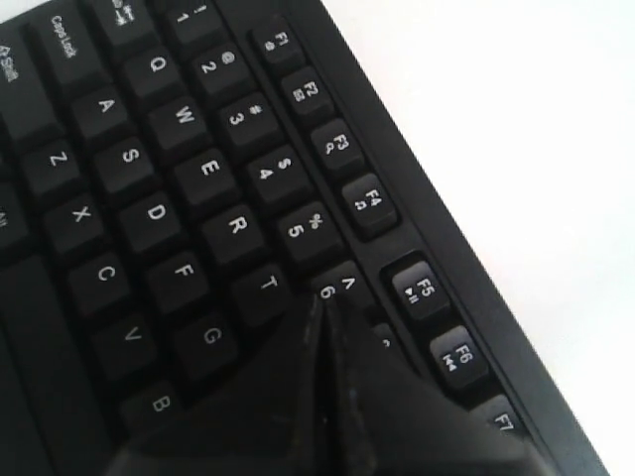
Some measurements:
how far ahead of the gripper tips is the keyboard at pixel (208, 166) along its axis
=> 3.8 cm
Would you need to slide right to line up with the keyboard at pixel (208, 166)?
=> No
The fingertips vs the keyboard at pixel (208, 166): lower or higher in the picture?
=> Lower
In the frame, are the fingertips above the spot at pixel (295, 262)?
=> No
